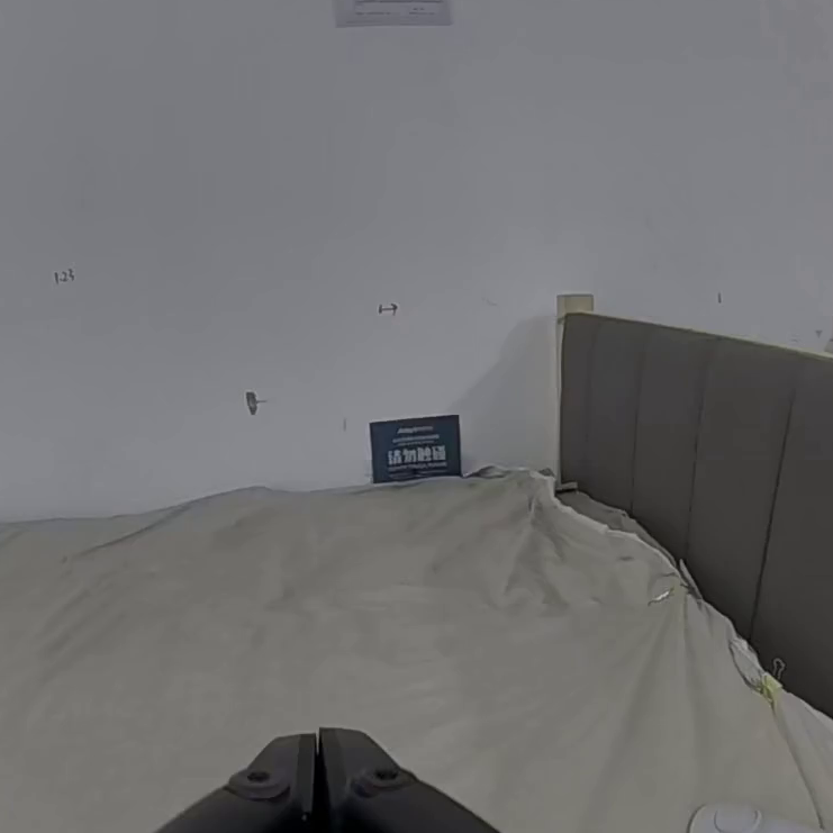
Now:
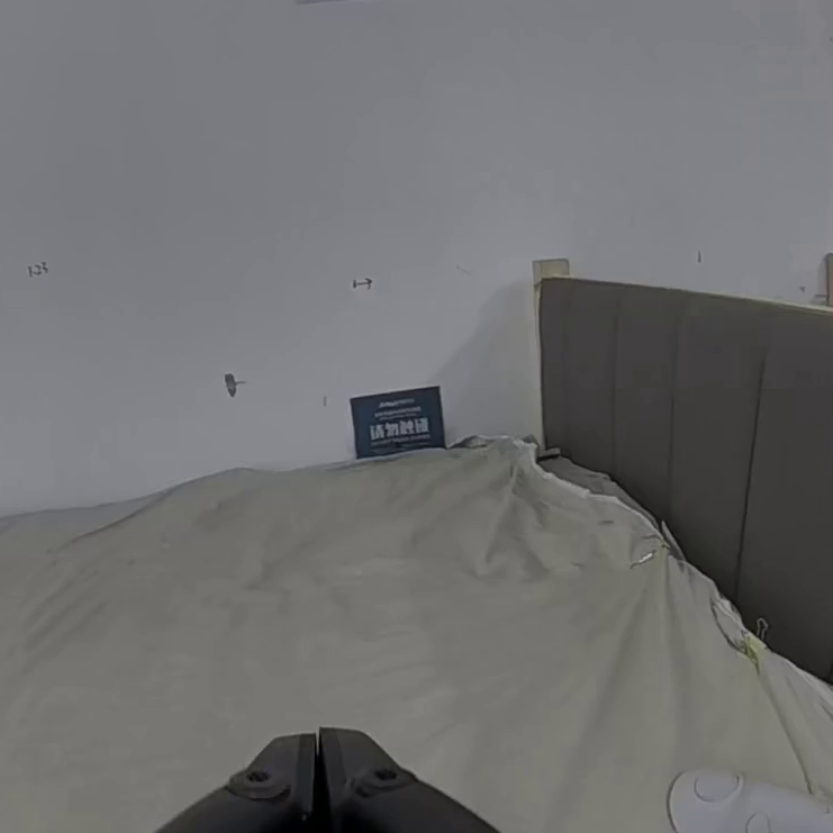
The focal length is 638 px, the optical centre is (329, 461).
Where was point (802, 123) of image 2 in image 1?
[825, 168]
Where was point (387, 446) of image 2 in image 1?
[404, 472]
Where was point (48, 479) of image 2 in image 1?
[63, 487]
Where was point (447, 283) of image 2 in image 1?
[472, 313]
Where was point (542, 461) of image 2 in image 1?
[560, 494]
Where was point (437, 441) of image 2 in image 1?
[454, 469]
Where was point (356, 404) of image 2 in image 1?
[375, 428]
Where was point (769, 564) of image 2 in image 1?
[786, 606]
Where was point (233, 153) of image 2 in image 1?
[266, 172]
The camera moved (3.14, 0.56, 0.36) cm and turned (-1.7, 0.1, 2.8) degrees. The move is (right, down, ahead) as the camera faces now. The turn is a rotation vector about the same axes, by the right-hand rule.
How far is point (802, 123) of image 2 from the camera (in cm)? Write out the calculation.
Same point in image 1: (825, 168)
Lens distortion: too large to triangulate
Estimated depth ≈ 110.7 cm
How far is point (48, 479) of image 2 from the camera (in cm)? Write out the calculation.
Same point in image 1: (63, 487)
Lens distortion: too large to triangulate
Estimated depth ≈ 124.2 cm
